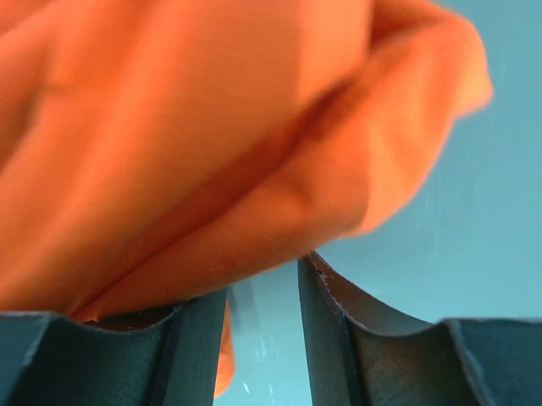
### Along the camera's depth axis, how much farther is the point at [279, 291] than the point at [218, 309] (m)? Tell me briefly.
0.045 m farther.

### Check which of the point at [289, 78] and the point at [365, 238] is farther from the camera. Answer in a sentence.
My answer is the point at [365, 238].

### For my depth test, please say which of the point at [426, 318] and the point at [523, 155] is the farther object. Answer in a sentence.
I'd go with the point at [426, 318].

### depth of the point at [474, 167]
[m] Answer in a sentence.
That's 0.137 m.

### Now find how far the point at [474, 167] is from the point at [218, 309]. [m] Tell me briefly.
About 0.118 m, straight-line.

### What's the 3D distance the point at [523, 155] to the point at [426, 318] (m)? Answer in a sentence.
It's about 0.089 m.

